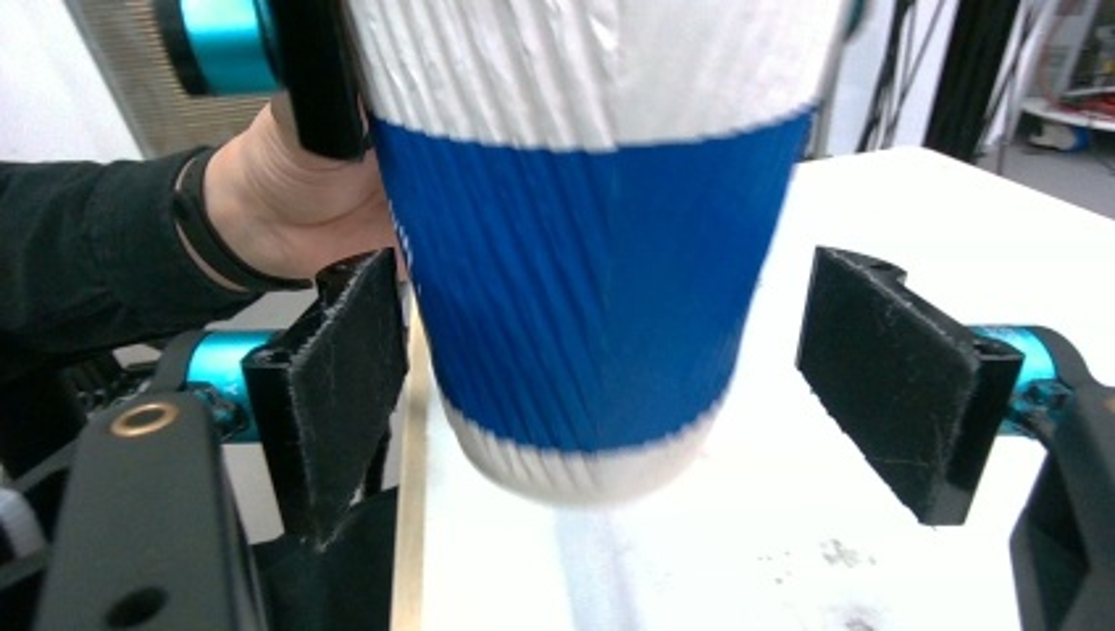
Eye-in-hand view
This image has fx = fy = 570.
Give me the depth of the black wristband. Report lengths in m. 0.225
